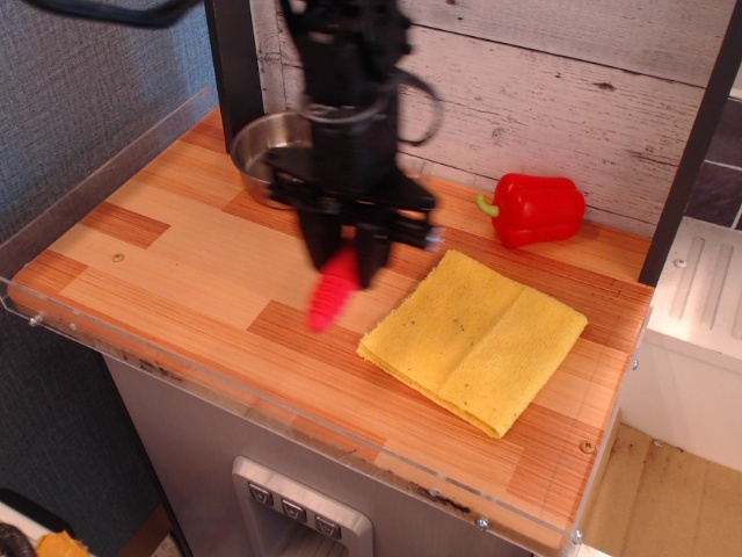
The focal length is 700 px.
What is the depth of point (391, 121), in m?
0.358
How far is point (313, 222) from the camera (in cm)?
37.7
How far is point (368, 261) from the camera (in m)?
0.377
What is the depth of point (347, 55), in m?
0.302
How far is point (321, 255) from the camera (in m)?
0.397
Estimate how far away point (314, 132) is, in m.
0.340
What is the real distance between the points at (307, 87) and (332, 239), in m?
0.103
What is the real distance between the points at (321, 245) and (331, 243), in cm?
1.1
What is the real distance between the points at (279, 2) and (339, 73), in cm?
3.8
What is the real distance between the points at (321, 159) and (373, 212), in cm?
3.8
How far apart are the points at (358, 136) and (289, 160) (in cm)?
5.7
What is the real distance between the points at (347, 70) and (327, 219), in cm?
10.1
